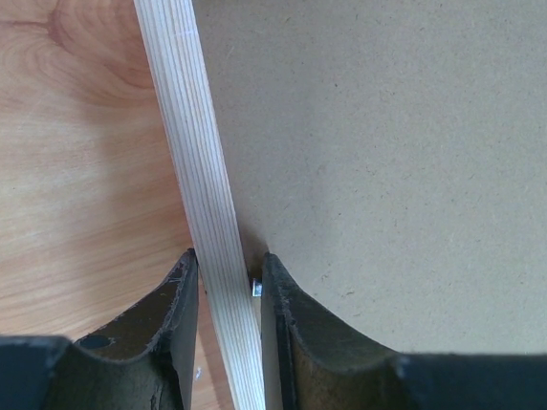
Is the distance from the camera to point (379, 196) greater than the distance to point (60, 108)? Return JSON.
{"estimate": true}
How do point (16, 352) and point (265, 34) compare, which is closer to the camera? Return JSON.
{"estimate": "point (16, 352)"}
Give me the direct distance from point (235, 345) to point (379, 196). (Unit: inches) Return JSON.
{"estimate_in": 3.1}
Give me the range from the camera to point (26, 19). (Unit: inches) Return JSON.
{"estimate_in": 4.4}
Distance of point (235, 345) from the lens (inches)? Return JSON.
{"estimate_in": 6.1}
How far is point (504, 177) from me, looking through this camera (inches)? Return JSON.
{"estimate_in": 6.9}
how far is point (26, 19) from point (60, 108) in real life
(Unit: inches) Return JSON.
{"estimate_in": 1.0}
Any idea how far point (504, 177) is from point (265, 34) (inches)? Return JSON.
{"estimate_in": 4.5}
